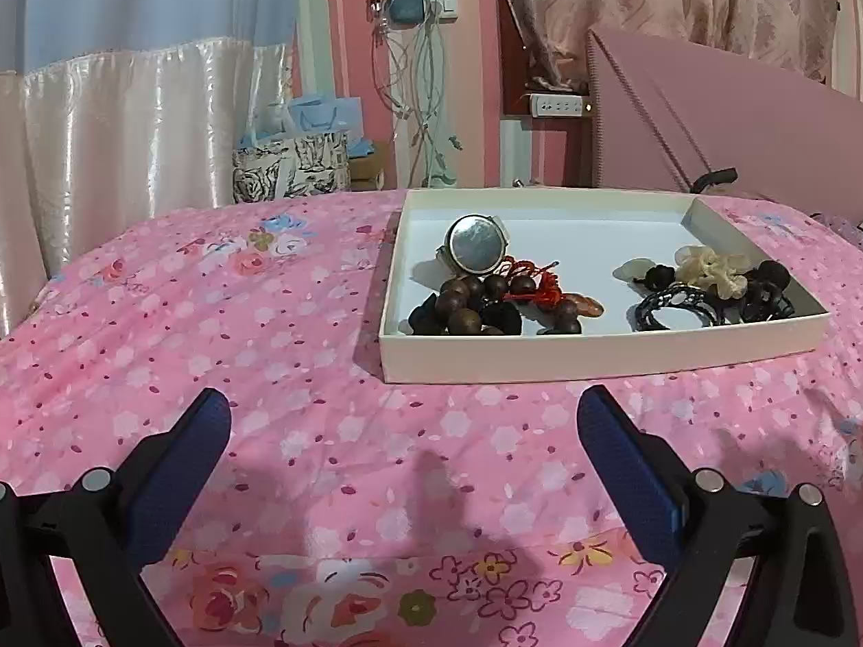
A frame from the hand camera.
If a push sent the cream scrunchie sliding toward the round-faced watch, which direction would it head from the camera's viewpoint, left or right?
left
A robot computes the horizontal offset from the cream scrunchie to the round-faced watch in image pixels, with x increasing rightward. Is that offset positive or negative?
negative
